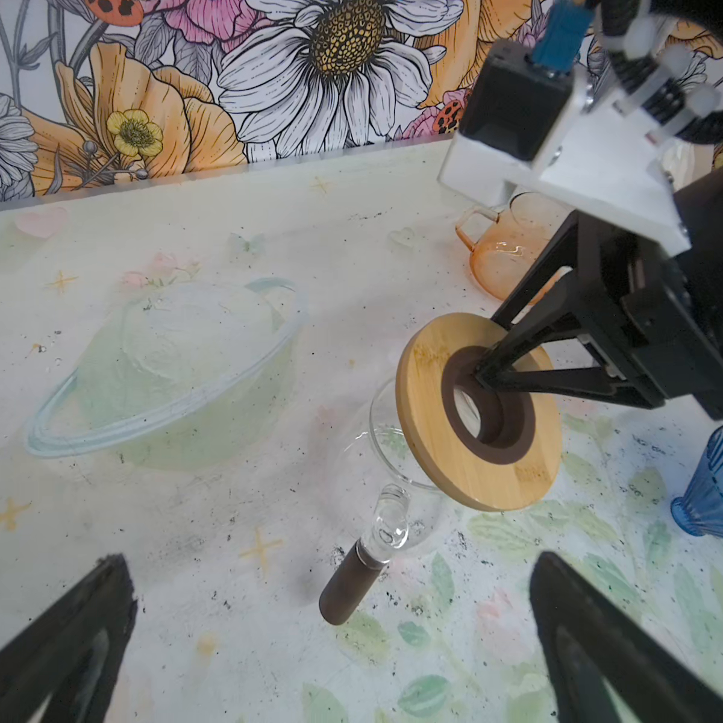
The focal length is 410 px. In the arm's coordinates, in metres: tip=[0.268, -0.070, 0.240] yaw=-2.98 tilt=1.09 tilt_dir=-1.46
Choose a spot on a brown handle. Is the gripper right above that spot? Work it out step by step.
Brown handle: pixel (353, 578)
Where the gripper would land: (300, 636)
Error right in the picture ≈ 0.028 m
Error up in the picture ≈ 0.023 m
Picture right, in the arm's axes = (cos(yaw), sin(yaw)) = (cos(-2.98), sin(-2.98)) = (-0.987, -0.161)
Picture up, in the arm's axes = (-sin(yaw), cos(yaw)) = (0.161, -0.987)
Move = error right × picture right + error up × picture up = 0.028 × (-0.987, -0.161) + 0.023 × (0.161, -0.987) = (-0.024, -0.027) m
New position = tip + move = (0.268, -0.070) + (-0.024, -0.027) = (0.244, -0.097) m
Length of the move = √((-0.024)² + (-0.027)²) = 0.036 m
Lined up (within 0.02 m)? 0.036 ≥ 0.02, so no
